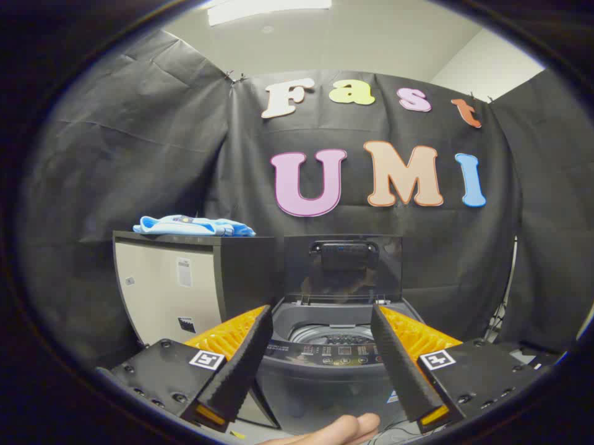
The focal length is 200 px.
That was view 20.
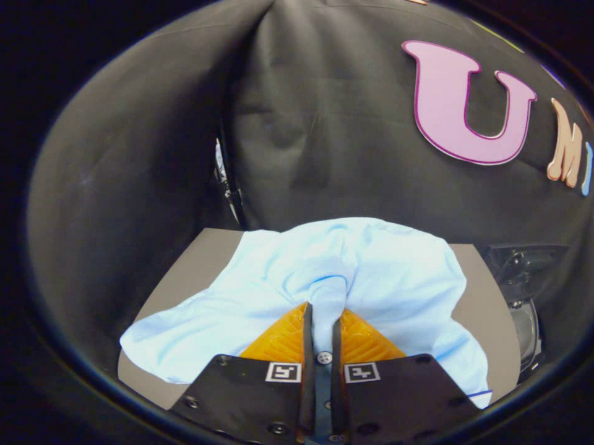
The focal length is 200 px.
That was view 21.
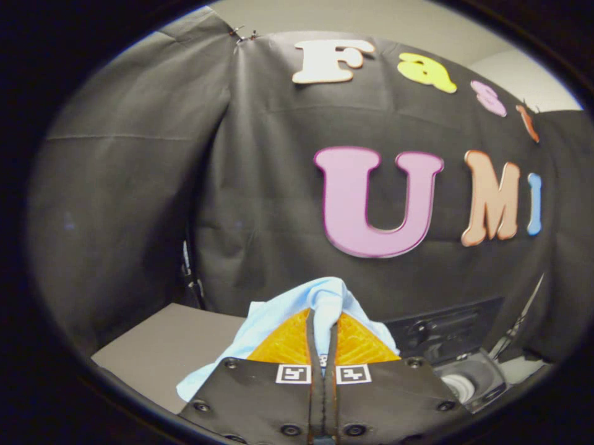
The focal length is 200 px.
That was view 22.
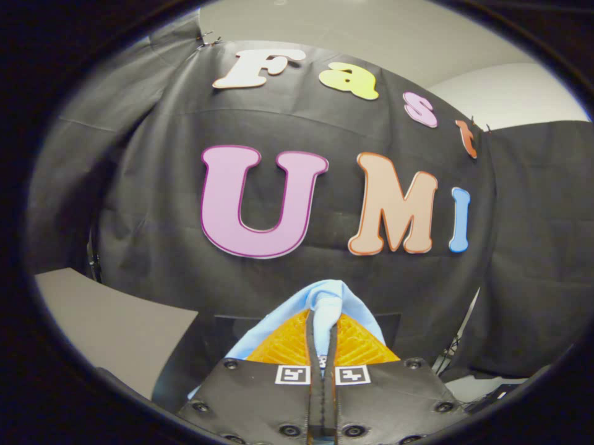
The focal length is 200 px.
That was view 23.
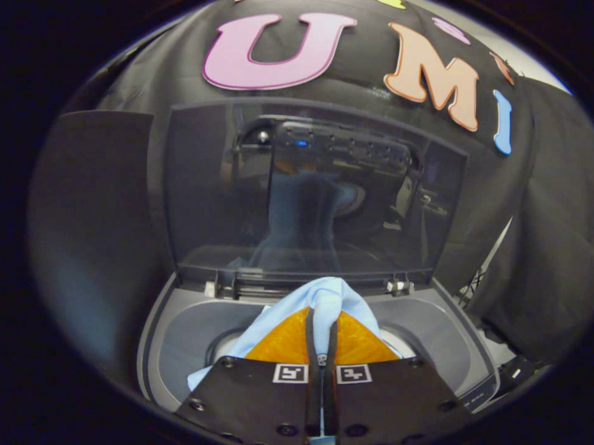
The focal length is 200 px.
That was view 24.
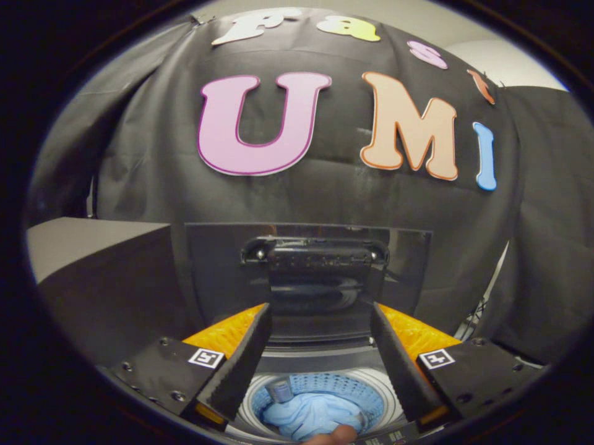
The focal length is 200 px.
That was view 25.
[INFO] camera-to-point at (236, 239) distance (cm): 25.0
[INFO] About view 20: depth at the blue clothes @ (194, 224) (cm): 33.1
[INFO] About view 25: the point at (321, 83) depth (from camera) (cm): 36.5
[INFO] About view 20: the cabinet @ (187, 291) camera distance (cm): 31.1
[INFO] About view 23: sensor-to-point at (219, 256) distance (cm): 46.8
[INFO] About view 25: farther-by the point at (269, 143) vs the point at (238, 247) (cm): 15.7
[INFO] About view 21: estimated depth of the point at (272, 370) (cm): 5.8
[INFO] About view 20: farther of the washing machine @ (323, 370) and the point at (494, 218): point at (494, 218)
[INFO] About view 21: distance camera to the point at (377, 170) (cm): 38.6
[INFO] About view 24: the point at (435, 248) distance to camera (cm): 23.7
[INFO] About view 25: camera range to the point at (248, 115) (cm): 39.5
